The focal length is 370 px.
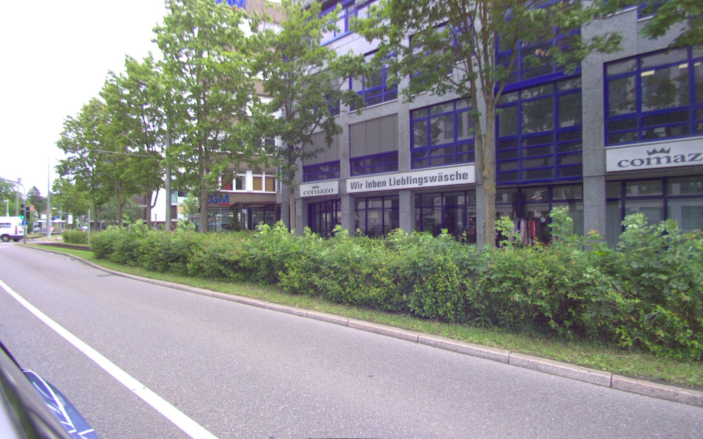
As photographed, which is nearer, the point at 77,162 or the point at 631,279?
the point at 631,279

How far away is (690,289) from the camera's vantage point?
3647 millimetres

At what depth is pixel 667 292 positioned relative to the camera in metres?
3.86

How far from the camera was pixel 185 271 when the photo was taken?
10.7 meters

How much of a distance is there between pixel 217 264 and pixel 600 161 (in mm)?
12504

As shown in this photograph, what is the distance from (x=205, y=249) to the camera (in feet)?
32.2

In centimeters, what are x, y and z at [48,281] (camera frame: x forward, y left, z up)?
(1090, 889, -185)

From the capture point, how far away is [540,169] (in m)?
14.0

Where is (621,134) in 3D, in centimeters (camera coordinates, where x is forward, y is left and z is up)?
(1197, -903, 268)

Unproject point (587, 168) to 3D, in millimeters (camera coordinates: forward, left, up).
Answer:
(12449, -8218, 1651)

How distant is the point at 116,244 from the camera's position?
14.2 meters

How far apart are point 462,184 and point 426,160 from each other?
2182 mm

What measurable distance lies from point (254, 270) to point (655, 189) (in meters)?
14.7

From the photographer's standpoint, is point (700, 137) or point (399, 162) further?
point (399, 162)

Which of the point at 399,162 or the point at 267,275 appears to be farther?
the point at 399,162

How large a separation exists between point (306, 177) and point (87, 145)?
24.9m

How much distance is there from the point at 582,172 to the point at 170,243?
1418 centimetres

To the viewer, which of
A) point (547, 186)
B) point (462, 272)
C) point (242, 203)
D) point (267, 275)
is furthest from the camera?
point (242, 203)

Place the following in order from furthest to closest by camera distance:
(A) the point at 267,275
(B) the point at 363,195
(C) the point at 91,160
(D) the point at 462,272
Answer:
(C) the point at 91,160 > (B) the point at 363,195 > (A) the point at 267,275 > (D) the point at 462,272

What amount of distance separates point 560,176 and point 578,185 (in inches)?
96.7

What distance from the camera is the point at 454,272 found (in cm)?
524

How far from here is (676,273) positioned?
384 cm

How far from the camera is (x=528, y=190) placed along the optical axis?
16531mm
